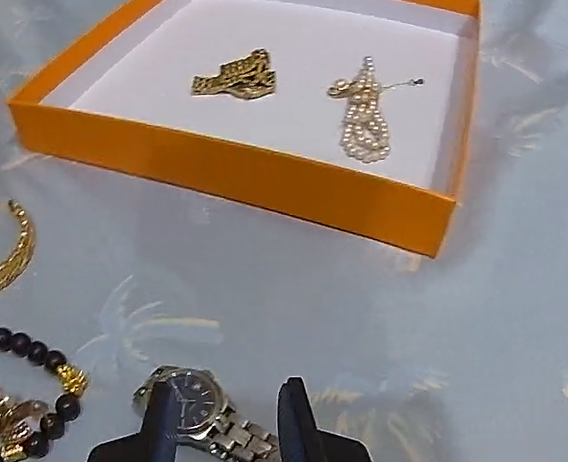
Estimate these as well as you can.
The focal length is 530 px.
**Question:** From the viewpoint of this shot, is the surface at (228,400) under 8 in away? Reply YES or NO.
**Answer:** YES

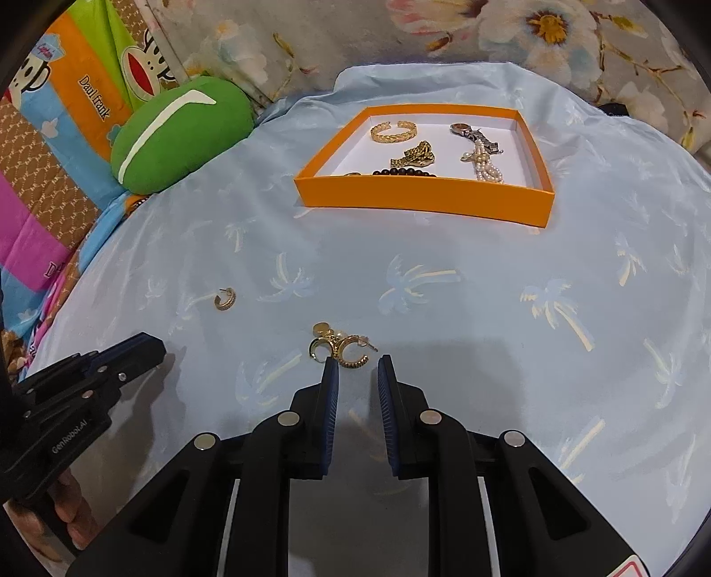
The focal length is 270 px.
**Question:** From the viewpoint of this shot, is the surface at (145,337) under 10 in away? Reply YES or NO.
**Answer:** YES

